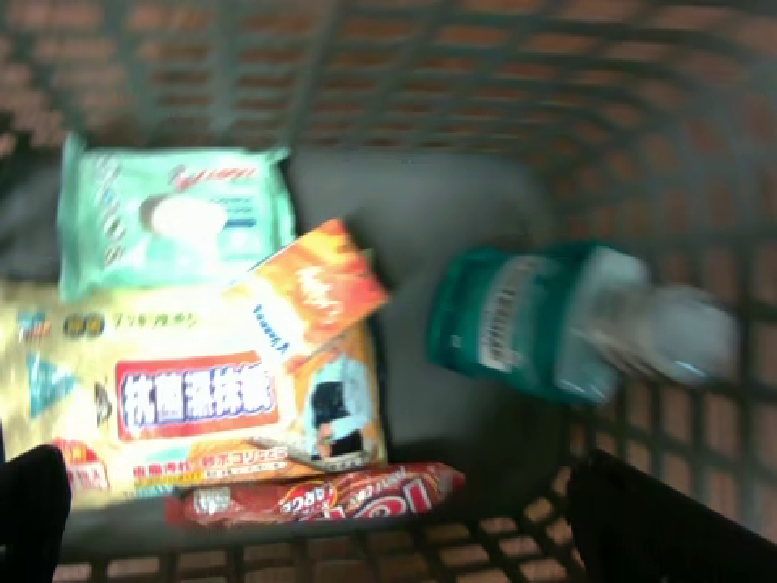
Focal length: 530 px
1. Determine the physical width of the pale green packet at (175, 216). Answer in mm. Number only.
72
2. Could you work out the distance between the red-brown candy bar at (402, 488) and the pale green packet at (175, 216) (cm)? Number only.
19.6
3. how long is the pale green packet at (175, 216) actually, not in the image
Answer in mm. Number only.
125
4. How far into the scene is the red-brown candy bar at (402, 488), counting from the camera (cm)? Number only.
29.7
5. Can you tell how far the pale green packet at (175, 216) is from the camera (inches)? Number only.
10.9
